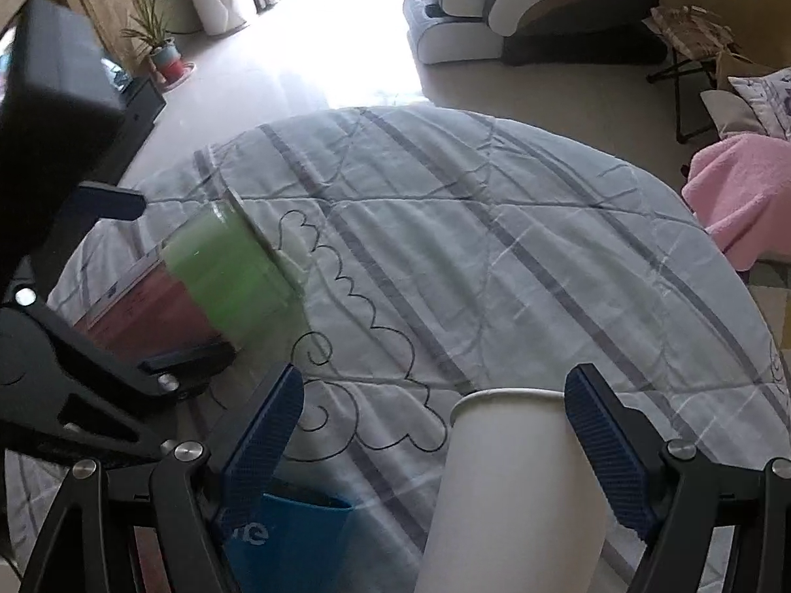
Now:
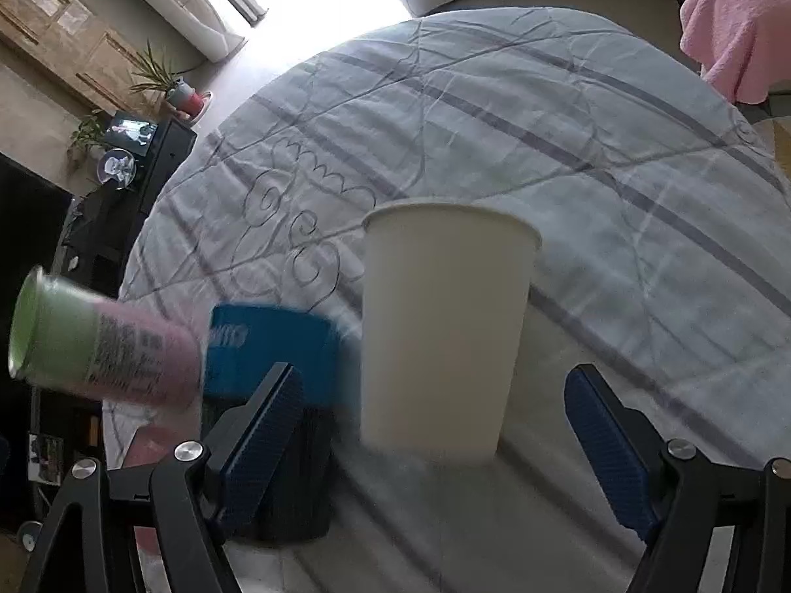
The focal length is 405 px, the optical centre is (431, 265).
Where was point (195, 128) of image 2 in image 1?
[166, 96]
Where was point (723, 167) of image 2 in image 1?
[755, 406]
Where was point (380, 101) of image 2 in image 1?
[435, 219]
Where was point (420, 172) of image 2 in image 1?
[475, 341]
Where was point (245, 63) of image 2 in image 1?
[237, 48]
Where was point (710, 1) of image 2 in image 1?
[730, 162]
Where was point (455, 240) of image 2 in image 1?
[572, 512]
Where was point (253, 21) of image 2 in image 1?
[261, 8]
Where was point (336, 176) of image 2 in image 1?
[366, 302]
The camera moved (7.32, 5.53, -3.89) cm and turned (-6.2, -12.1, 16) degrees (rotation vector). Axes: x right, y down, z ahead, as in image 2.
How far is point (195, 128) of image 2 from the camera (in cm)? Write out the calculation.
Same point in image 1: (166, 96)
Lens distortion: too large to triangulate
Depth ~ 184.8 cm
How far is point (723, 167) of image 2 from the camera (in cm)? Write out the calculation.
Same point in image 1: (755, 406)
Lens distortion: too large to triangulate
Depth ~ 15.9 cm
